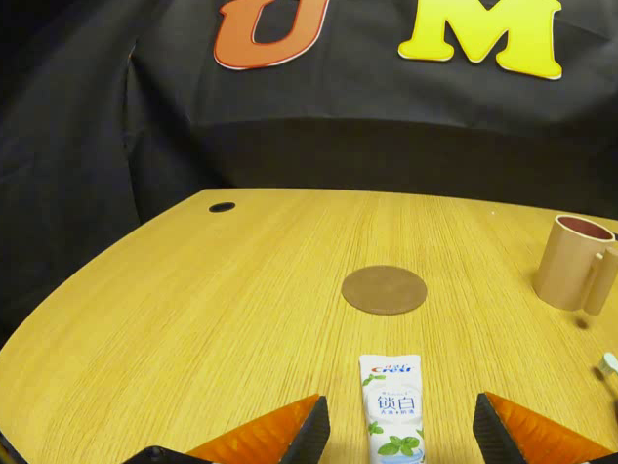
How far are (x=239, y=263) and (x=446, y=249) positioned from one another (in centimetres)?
27.7

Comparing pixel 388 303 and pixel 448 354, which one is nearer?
pixel 448 354

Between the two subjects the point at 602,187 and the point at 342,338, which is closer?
the point at 342,338

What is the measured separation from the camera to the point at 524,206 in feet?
1.828

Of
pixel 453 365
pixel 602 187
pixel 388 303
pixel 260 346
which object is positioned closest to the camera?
pixel 453 365

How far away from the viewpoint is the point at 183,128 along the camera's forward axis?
648 millimetres

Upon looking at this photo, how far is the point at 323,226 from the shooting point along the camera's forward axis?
492 mm

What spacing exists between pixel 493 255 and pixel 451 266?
8.0cm

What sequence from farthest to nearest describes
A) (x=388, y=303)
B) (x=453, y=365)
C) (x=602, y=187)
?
(x=602, y=187) > (x=388, y=303) > (x=453, y=365)

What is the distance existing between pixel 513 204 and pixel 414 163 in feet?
0.788

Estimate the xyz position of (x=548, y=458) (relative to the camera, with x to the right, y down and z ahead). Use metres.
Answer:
(0.071, 0.083, 0.052)

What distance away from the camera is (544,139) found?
1.579 feet

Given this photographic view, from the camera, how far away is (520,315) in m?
0.244

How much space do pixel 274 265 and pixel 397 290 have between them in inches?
6.09

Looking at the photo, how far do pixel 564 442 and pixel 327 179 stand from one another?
626 millimetres

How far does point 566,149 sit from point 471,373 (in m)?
0.597

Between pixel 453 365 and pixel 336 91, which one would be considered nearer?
pixel 453 365

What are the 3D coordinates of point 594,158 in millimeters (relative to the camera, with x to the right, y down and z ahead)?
(587, -219, 452)

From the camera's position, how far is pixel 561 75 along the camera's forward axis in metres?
0.414

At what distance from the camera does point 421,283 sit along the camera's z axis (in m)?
0.315

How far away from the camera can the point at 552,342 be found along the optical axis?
7.88 inches

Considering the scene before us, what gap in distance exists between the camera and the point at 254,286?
0.338m

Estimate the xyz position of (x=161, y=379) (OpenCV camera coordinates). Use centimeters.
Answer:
(-13.3, 12.6, 21.2)
